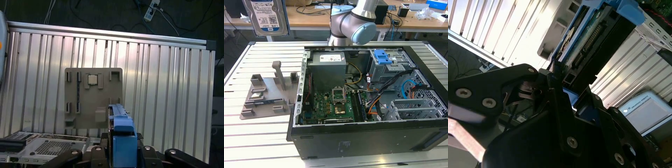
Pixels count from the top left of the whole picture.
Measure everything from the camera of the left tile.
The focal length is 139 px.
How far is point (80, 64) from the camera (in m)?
0.510
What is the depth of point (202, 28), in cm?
140.5
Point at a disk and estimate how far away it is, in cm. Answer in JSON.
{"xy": [120, 122], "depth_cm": 12.9}
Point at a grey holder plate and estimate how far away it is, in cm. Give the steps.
Position in the image: (92, 98)
Opposite edges: (93, 68), (93, 128)
Size in pixels = 128 - 68 = 60 px
Physical size ≈ 21.6 cm
Distance from the camera = focal length × physical size / size in pixels = 139 × 21.6 / 60 = 50.0 cm
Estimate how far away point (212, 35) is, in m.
1.407
